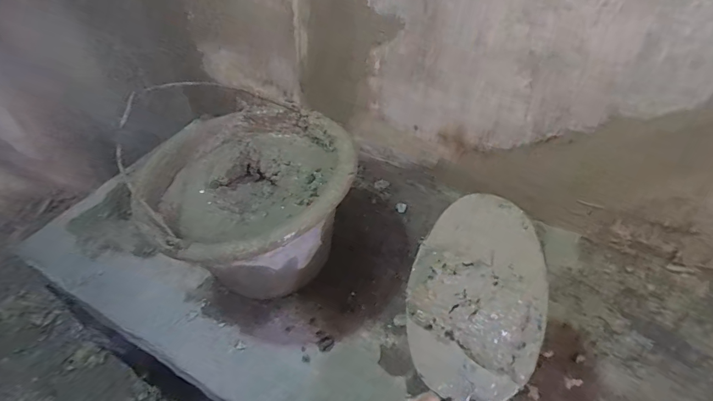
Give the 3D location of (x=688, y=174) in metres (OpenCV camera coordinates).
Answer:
(0.369, -0.029, 0.445)

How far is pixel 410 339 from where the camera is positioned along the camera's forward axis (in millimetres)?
318

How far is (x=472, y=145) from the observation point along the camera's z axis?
1.862 ft

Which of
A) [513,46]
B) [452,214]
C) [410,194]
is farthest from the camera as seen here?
[410,194]

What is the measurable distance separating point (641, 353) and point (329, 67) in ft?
1.829

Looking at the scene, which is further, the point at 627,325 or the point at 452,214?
the point at 627,325

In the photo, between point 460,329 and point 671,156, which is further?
point 671,156

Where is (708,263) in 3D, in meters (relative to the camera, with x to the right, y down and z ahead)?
(0.425, 0.076, 0.482)

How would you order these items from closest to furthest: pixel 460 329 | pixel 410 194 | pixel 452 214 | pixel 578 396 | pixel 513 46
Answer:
pixel 460 329, pixel 452 214, pixel 578 396, pixel 513 46, pixel 410 194

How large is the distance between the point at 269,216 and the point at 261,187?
0.239 feet

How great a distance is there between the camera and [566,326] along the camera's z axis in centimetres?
46.1

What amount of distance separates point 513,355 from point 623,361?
0.220 metres

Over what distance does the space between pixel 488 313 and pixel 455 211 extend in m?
0.089

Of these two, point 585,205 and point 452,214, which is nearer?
point 452,214

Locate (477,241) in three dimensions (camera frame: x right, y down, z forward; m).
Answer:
(0.102, 0.035, 0.337)

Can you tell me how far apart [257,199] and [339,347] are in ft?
0.672

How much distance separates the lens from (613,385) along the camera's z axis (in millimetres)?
415

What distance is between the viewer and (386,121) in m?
0.627

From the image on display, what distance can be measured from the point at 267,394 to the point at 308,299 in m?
0.122

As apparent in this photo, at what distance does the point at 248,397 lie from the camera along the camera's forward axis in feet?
1.431

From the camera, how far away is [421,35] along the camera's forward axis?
0.512 m

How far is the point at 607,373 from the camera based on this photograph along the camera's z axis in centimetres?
42.5

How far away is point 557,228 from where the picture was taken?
56.2 centimetres
